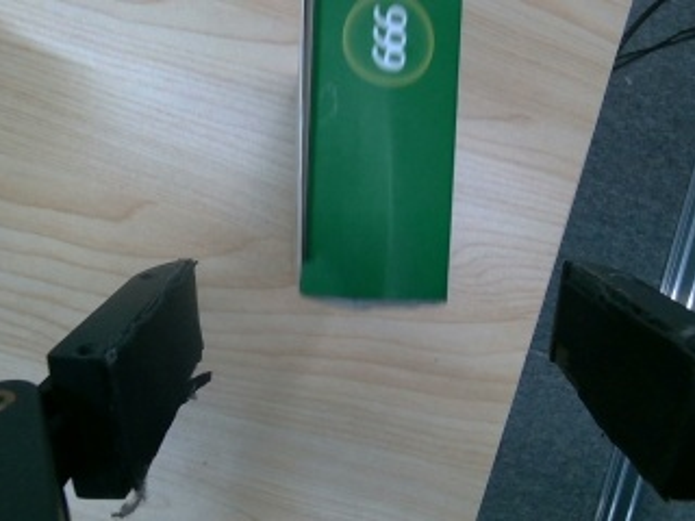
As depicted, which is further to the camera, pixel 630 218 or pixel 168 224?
pixel 630 218

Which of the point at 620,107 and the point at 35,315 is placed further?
the point at 620,107

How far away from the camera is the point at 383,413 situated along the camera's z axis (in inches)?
9.08

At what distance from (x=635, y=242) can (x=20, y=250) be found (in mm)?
1065

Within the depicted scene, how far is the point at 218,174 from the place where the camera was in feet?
0.708

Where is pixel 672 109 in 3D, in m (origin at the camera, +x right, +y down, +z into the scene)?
(0.662, -0.308, 0.969)

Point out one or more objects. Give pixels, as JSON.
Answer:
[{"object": "green box", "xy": [378, 163]}]

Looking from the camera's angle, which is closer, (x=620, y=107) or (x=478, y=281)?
(x=478, y=281)

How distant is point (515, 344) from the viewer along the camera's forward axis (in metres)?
0.240

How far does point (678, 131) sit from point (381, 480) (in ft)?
3.482

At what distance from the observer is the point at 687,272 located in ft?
3.265

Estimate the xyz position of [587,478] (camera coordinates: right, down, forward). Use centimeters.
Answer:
(51.0, 46.5, 100.9)

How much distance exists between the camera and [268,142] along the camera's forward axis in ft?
0.717

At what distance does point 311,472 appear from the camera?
22.6 cm

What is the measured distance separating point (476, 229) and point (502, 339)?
5.7cm

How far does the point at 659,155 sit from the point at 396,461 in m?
1.008

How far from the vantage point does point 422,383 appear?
0.233 m

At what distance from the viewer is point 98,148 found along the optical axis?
207 millimetres
